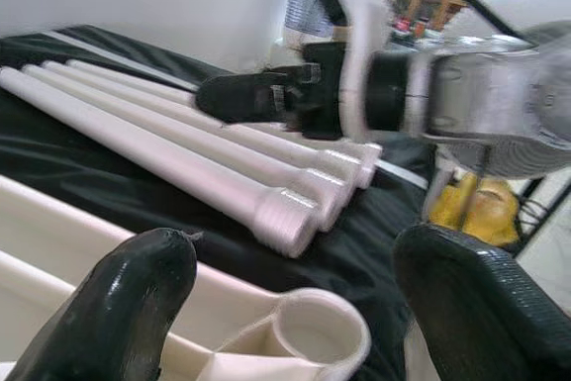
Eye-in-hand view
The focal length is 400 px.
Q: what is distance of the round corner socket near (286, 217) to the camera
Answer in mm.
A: 308 millimetres
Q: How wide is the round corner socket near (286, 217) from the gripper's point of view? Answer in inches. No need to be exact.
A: 2 inches
